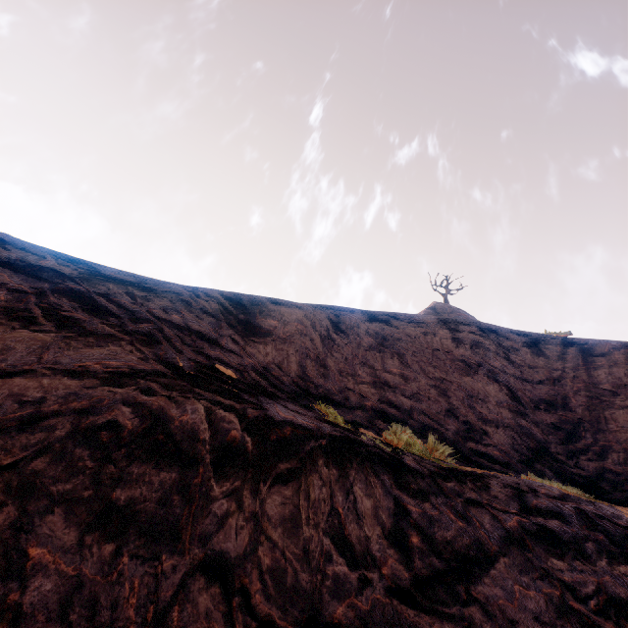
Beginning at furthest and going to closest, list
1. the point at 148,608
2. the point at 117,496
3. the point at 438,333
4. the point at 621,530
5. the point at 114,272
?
the point at 438,333 → the point at 114,272 → the point at 621,530 → the point at 117,496 → the point at 148,608

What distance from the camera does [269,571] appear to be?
7.84 ft

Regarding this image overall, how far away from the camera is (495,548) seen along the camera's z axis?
337 centimetres

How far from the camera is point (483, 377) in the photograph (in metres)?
9.43

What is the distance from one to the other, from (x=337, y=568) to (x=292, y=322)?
19.6 ft

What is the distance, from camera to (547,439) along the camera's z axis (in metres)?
8.23

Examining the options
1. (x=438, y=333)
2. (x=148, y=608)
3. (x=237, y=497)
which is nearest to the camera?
(x=148, y=608)

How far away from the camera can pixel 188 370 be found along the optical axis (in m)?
4.10

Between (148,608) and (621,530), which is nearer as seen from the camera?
(148,608)

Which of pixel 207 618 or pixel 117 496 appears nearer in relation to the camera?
pixel 207 618

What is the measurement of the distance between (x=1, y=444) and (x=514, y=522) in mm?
5176

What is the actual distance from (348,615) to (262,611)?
67cm

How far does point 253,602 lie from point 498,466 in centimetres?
632

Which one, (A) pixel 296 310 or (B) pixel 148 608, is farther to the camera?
(A) pixel 296 310

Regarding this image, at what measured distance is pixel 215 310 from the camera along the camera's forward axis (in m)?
6.88

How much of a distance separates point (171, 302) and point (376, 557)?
5306 millimetres

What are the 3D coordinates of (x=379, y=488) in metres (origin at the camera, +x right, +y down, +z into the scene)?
(0.73, 1.95, 3.52)

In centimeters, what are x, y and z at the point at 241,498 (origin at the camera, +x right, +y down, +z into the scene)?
(-61, 157, 266)

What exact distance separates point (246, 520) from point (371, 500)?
4.65 ft

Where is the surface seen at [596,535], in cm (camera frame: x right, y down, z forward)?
(350, 274, 389)

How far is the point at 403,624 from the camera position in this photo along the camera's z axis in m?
2.43

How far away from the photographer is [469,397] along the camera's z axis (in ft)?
28.2

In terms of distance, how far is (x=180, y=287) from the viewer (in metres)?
7.15
